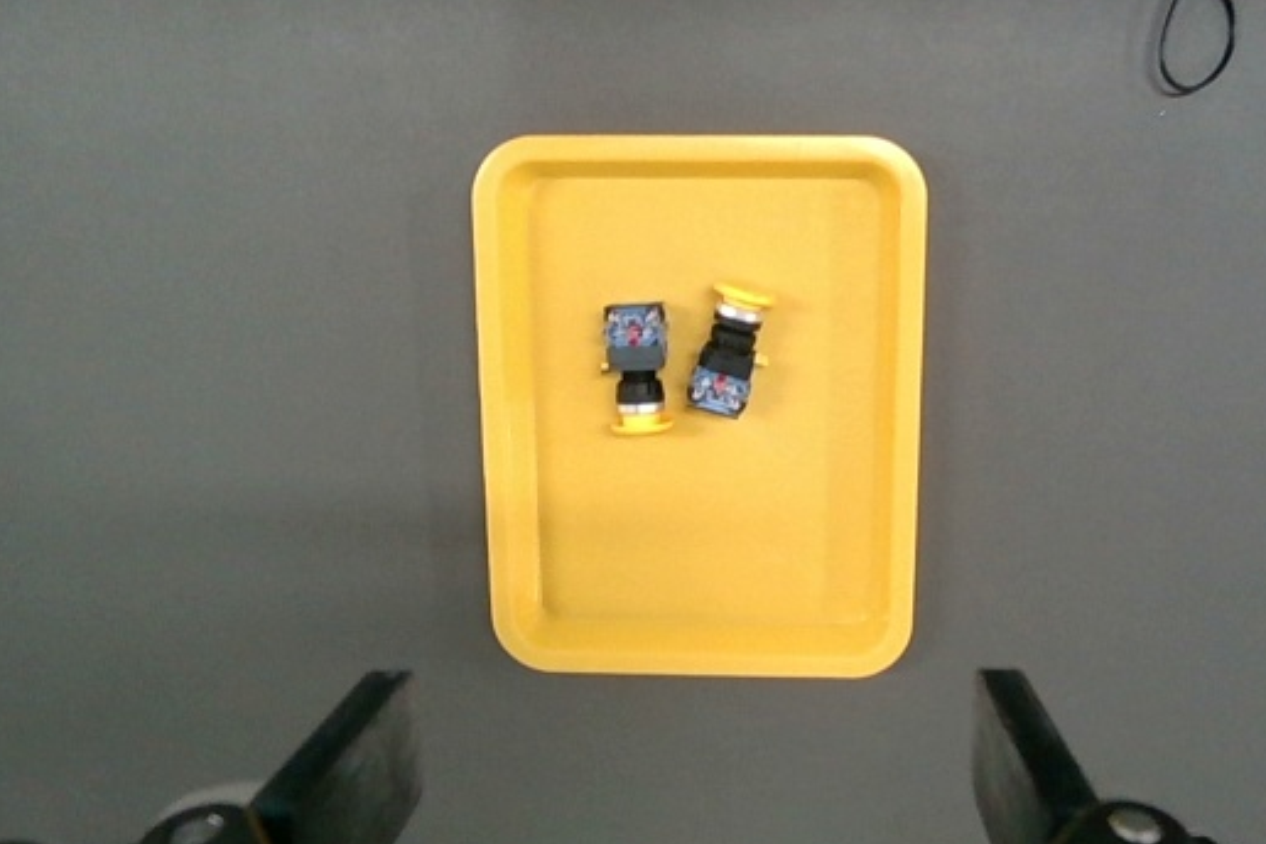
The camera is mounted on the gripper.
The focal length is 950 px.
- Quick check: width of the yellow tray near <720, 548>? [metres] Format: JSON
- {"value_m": 0.266}
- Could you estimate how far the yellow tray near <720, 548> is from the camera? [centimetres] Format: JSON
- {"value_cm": 62.2}
